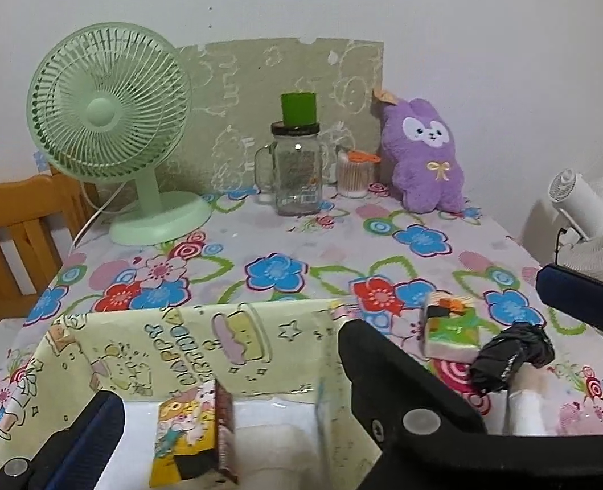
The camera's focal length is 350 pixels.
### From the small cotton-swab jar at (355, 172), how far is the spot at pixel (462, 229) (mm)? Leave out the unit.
196

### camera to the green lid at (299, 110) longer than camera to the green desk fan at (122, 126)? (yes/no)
Yes

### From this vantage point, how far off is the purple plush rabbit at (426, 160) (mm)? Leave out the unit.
536

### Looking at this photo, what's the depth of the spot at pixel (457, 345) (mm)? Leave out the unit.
273

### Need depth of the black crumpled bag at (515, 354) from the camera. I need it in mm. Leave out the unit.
243

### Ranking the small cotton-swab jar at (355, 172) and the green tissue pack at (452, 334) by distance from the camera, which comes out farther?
small cotton-swab jar

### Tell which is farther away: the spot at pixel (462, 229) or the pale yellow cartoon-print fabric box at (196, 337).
spot at pixel (462, 229)

